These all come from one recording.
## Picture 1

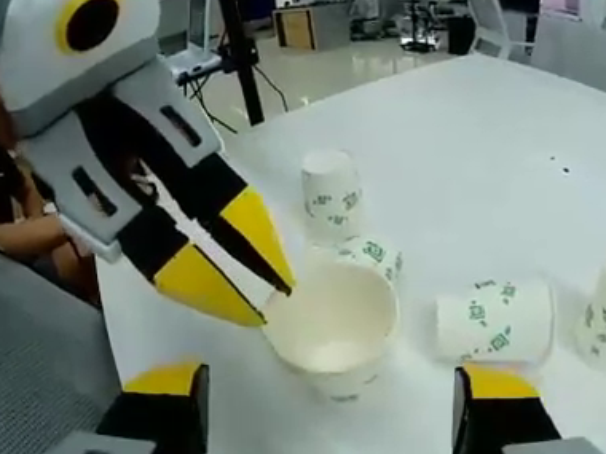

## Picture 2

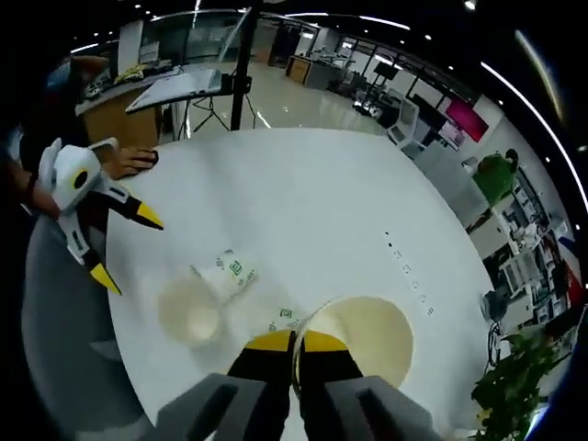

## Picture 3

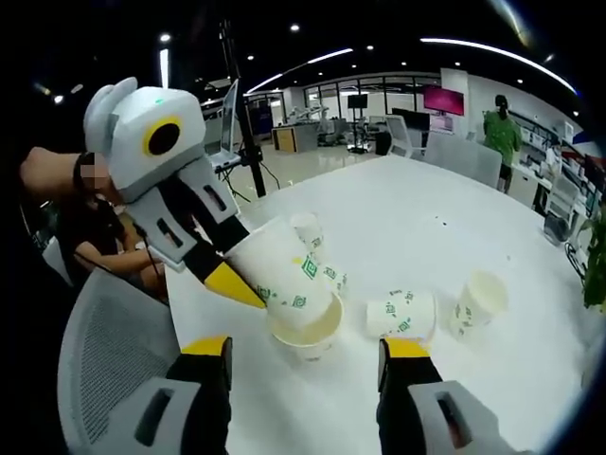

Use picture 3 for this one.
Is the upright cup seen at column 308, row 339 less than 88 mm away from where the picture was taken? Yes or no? no
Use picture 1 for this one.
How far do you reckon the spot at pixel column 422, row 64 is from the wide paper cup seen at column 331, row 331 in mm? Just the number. 3860
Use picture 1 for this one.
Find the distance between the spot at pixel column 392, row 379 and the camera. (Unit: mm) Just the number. 228
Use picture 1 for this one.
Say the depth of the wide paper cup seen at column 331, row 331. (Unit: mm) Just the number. 211
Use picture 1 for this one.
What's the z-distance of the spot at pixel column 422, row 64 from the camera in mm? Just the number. 3299
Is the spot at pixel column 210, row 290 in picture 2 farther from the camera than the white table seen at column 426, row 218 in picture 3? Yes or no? no
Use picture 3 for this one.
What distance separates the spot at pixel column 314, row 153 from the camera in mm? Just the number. 4373
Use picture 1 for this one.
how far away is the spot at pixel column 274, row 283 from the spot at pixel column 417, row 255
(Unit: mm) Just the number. 208
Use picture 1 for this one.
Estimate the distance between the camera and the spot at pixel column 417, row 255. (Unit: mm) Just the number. 319
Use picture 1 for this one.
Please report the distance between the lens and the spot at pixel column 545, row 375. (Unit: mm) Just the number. 193
